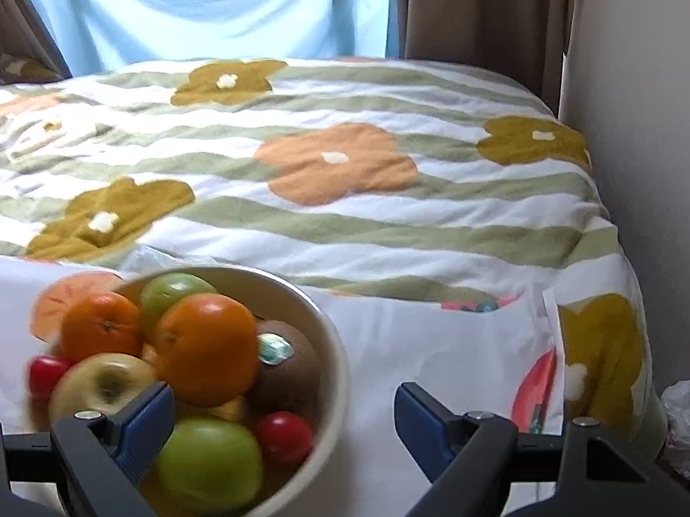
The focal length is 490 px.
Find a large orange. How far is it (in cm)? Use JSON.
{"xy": [203, 341], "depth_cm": 24.1}
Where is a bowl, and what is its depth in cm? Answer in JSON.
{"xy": [261, 291], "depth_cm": 33.2}
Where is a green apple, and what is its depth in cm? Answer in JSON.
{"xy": [210, 462], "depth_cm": 21.8}
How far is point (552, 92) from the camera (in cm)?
116.0
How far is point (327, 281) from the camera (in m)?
0.63
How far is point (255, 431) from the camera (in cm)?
24.9
